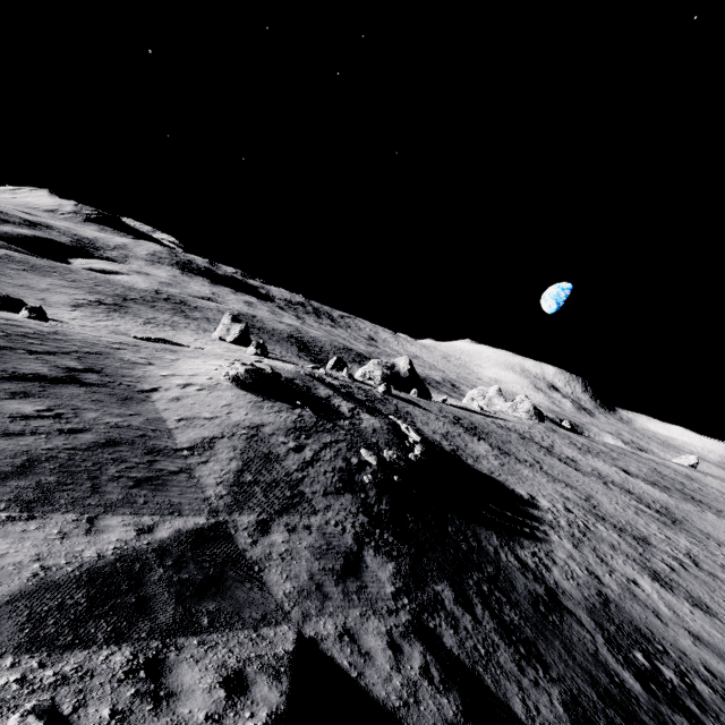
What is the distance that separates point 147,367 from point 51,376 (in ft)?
19.2

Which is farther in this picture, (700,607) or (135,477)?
(700,607)

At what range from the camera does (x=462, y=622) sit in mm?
10211

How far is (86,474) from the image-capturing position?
886cm

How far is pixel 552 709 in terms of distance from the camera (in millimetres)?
8281

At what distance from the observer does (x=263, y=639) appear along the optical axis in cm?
623

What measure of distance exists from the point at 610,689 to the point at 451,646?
17.6 ft

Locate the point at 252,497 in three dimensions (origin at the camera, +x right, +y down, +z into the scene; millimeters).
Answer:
(-3494, 4283, 11469)

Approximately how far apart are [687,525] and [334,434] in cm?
4081

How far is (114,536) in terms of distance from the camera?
7.06m

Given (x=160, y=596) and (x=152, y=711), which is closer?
(x=152, y=711)

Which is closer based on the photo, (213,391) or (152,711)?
(152,711)

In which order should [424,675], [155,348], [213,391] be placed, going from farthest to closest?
1. [155,348]
2. [213,391]
3. [424,675]

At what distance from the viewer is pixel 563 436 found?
75.5 metres

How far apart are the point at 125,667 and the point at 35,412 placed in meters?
9.17

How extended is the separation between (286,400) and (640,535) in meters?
28.9

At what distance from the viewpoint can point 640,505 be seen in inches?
1497

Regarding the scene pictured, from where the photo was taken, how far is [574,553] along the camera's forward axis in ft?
65.8

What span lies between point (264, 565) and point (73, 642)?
453 centimetres

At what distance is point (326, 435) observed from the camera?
18.7 meters

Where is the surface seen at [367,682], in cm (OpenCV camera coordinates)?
(9, 574, 650)

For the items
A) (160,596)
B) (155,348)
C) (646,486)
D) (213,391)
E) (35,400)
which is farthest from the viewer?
(646,486)

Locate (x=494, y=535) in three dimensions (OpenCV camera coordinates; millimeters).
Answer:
(6536, 8556, 17953)
